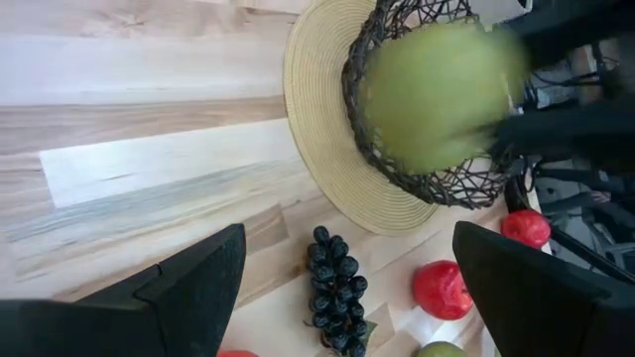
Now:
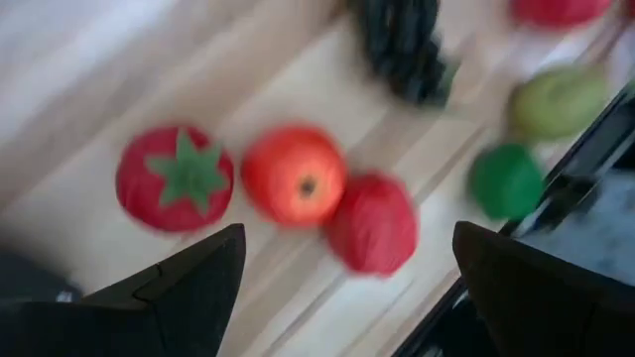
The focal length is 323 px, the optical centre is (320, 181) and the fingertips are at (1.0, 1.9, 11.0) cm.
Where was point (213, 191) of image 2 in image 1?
out of view
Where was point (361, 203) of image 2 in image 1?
out of view
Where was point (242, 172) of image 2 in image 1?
out of view
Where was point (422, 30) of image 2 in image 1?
[352, 301]
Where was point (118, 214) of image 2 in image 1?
out of view
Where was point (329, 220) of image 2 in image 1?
out of view
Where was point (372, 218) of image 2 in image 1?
out of view
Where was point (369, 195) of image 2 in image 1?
out of view
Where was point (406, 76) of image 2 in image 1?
[335, 333]
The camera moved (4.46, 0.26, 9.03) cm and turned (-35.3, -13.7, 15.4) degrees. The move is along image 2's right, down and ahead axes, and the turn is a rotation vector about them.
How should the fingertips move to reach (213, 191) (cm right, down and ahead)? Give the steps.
Match in image 1: out of view, so can't triangulate
Depth ≈ 19.2 cm
Right of the camera = (x - centre x) × depth / focal length = (213 - 320) × 19.2 / 323 = -6.4 cm
Down from the camera = (y - centre y) × depth / focal length = (191 - 181) × 19.2 / 323 = 0.6 cm
From the fingertips = (right, down, depth) - fingertips = (-6.4, 0.6, 19.2) - (1.0, 1.9, 11.0) = (-7.4, -1.3, 8.2) cm
Would the fingertips close on that exact spot? no
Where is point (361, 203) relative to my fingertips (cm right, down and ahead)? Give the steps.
Match in image 1: out of view, so can't triangulate
Depth ≈ 24.8 cm
Right of the camera = (x - centre x) × depth / focal length = (361 - 320) × 24.8 / 323 = 3.1 cm
Down from the camera = (y - centre y) × depth / focal length = (203 - 181) × 24.8 / 323 = 1.7 cm
From the fingertips = (right, down, depth) - fingertips = (3.1, 1.7, 24.8) - (1.0, 1.9, 11.0) = (2.1, -0.2, 13.8) cm
Would the fingertips close on that exact spot? no
